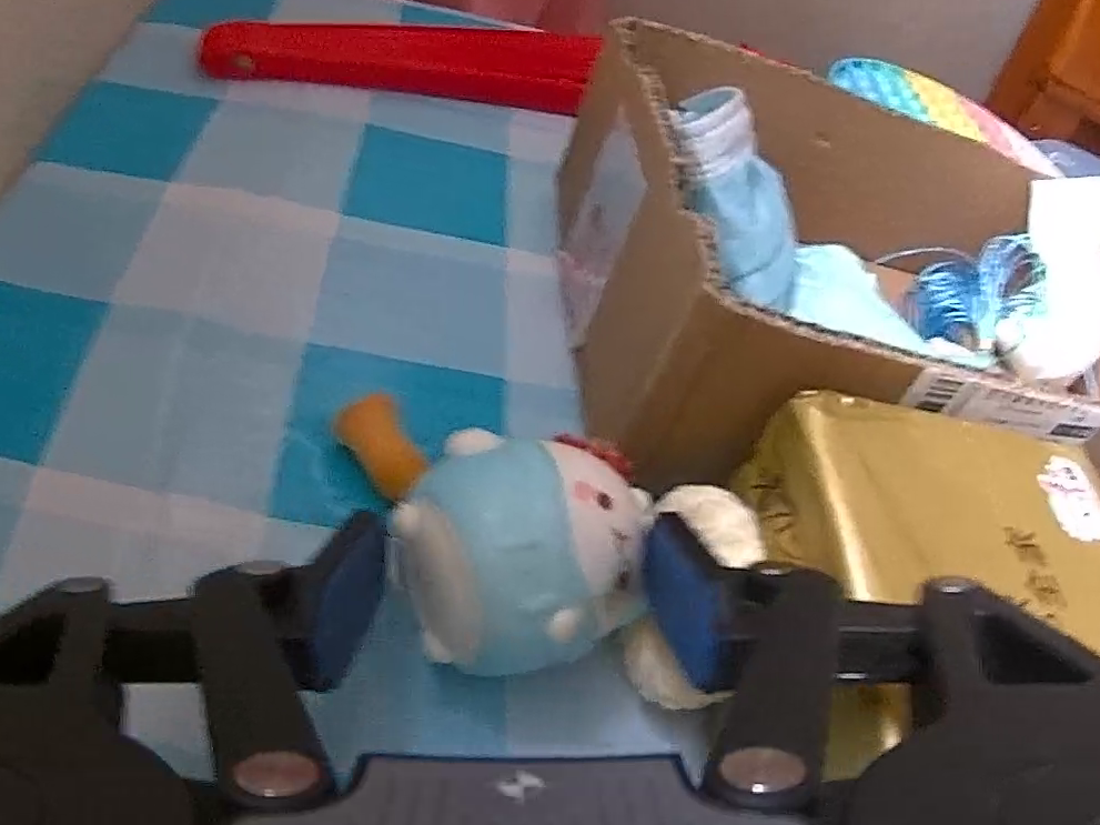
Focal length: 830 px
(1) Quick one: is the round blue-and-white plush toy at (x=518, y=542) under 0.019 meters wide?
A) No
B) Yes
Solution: A)
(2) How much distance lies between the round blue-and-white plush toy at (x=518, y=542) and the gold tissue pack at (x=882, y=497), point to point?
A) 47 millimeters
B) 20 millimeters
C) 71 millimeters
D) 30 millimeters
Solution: C)
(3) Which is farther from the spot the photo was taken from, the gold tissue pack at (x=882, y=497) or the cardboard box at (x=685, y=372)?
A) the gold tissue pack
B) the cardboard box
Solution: B)
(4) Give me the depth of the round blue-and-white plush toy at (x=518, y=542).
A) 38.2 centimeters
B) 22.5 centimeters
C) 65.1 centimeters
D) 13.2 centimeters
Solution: D)
